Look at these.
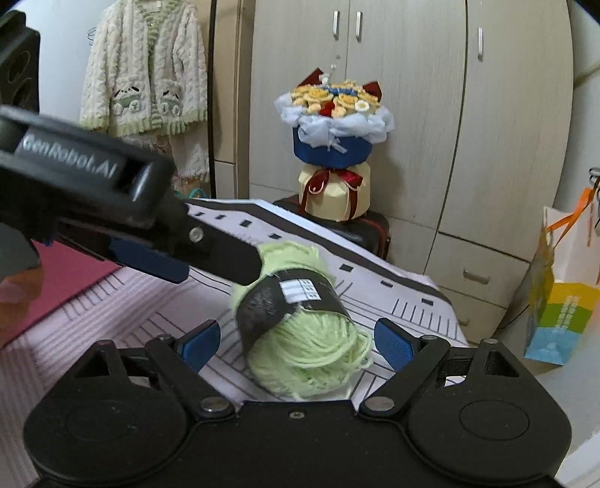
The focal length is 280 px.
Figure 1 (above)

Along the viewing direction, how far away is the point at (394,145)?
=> about 74.4 centimeters
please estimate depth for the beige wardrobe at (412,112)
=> about 66.9 centimeters
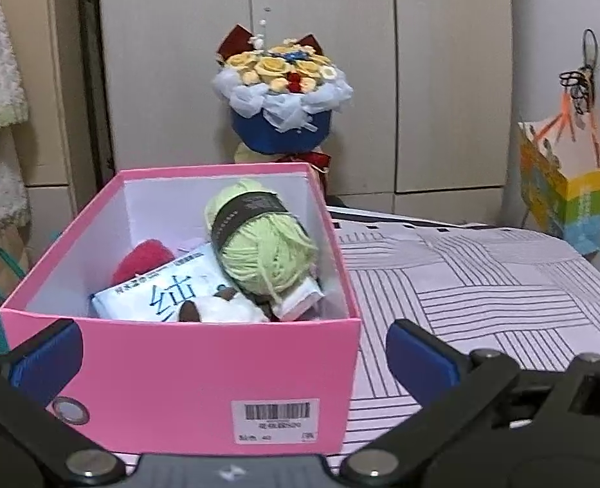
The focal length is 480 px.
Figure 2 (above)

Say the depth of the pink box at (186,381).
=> about 25.6 centimeters
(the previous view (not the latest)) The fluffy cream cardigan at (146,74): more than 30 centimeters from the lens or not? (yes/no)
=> yes
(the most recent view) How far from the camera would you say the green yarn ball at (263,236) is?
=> about 38.2 centimeters
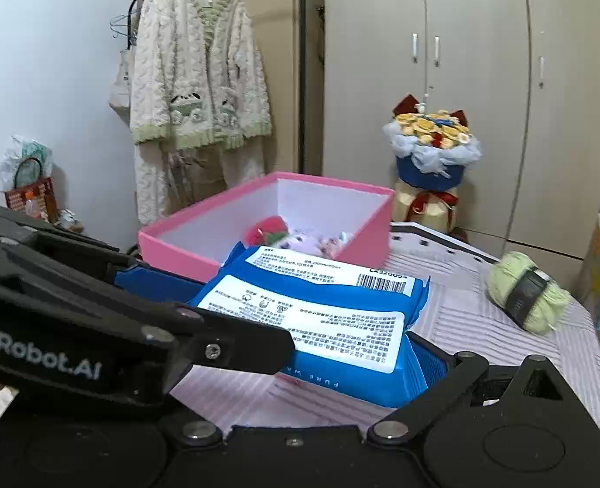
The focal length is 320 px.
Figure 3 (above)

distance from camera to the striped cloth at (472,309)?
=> about 38.9 centimeters
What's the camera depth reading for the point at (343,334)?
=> about 13.0 centimeters
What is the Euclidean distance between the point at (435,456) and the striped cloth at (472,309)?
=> about 40.6 centimeters
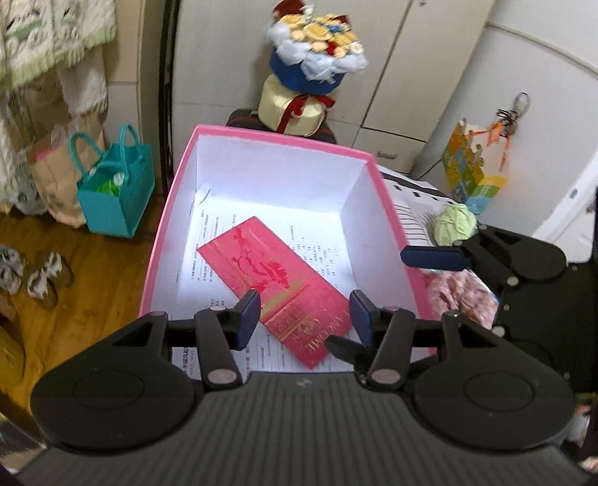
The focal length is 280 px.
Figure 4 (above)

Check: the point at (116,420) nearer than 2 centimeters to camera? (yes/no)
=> no
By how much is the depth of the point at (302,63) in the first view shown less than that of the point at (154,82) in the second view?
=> 31.2 centimeters
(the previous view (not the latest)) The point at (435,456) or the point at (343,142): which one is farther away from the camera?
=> the point at (343,142)
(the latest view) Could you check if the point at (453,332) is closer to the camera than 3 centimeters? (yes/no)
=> no
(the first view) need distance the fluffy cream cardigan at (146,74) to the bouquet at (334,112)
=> about 81.1 centimeters
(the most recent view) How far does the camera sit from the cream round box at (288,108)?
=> about 70.4 centimeters
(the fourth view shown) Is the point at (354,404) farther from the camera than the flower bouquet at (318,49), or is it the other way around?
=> the flower bouquet at (318,49)
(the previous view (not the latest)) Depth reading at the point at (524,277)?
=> about 35.0 centimeters
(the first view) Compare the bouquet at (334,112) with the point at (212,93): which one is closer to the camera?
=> the bouquet at (334,112)
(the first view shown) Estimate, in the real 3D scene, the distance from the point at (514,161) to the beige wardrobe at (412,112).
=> about 33.0 centimeters
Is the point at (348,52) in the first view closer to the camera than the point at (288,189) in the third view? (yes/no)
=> no
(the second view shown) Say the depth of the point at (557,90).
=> about 99.8 centimeters
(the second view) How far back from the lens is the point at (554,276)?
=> about 52.4 centimeters
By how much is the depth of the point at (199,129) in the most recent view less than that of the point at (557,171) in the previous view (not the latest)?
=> 54.0 centimeters
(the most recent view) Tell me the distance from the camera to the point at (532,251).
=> about 13.6 centimeters
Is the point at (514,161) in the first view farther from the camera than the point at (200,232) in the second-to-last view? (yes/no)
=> yes
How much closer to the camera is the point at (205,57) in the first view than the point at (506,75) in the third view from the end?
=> 24.6 centimeters
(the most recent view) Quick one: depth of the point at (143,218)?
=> about 107.5 centimeters
